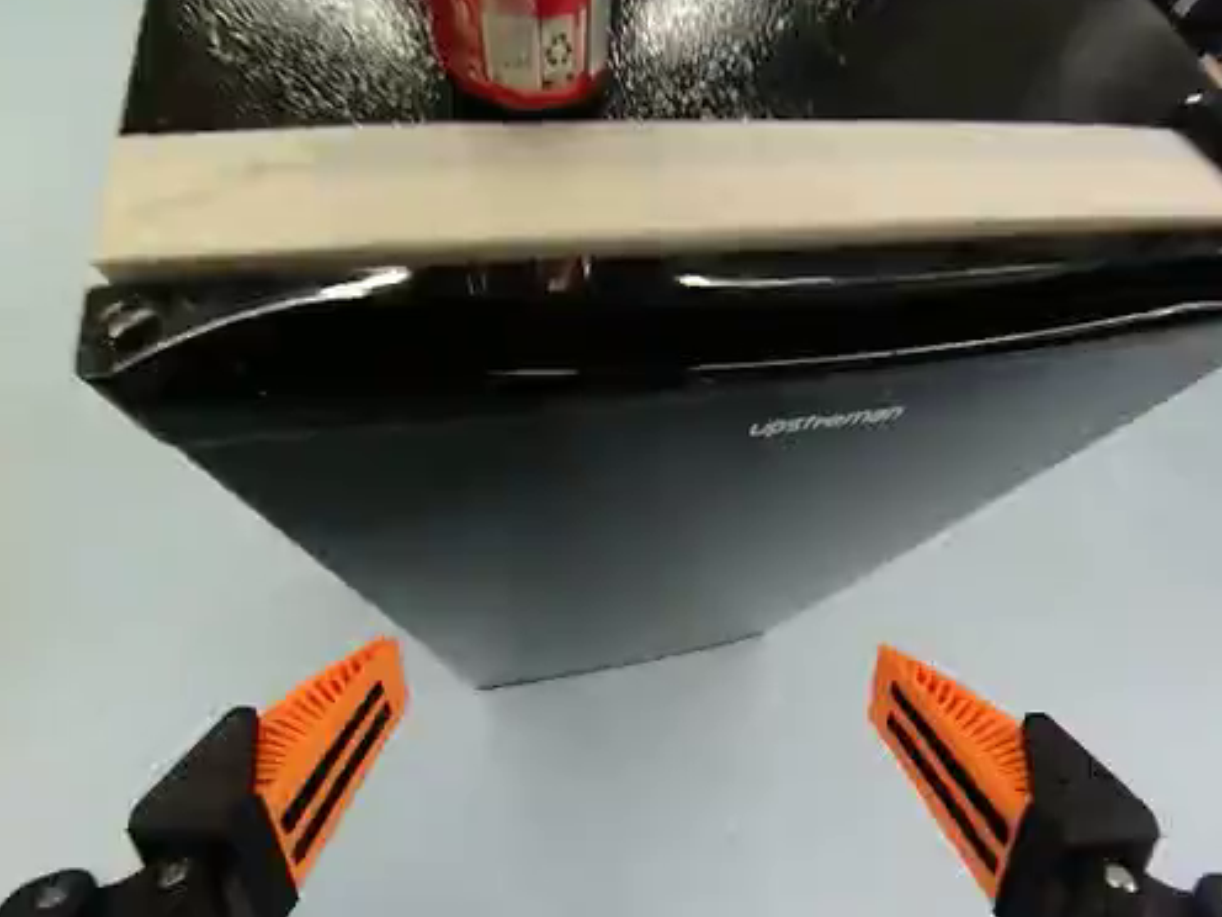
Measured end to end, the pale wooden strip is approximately 16.7 inches.
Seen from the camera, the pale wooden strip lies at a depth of 7.9 inches.
